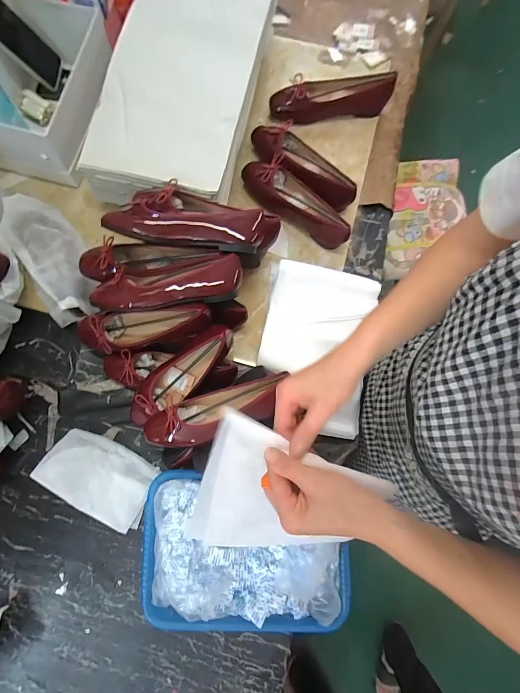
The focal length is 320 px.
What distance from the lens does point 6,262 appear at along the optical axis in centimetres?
52.9

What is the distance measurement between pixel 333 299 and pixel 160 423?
1.327ft

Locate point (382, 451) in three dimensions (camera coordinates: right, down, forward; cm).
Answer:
(19.1, 17.5, 51.2)

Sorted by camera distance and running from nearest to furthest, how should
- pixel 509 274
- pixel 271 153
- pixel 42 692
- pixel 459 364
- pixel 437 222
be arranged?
pixel 509 274, pixel 459 364, pixel 42 692, pixel 271 153, pixel 437 222

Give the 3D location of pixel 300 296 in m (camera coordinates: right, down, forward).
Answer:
(0.071, -0.088, 0.650)

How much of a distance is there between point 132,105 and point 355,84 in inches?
18.34

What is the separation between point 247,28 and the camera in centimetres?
73.4

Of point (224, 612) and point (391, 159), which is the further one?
point (391, 159)

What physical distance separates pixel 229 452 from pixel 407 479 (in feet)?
0.93

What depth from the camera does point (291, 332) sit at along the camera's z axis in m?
0.63

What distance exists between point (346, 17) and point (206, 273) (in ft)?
2.63

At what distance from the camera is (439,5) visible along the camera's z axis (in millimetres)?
1573

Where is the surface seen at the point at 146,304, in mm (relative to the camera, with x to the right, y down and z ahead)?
(-194, -63, 526)

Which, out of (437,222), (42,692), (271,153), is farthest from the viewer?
(437,222)

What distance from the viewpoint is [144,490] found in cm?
55.4

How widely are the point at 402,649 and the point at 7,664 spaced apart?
1193 millimetres

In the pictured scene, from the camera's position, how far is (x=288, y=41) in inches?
33.14

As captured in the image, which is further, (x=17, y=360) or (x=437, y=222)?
(x=437, y=222)

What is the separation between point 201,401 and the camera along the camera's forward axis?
536 mm

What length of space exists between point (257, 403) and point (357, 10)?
3.303 ft

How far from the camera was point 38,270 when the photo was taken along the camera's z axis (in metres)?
0.58

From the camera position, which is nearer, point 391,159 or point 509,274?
point 509,274

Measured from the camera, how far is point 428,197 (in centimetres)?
101.6
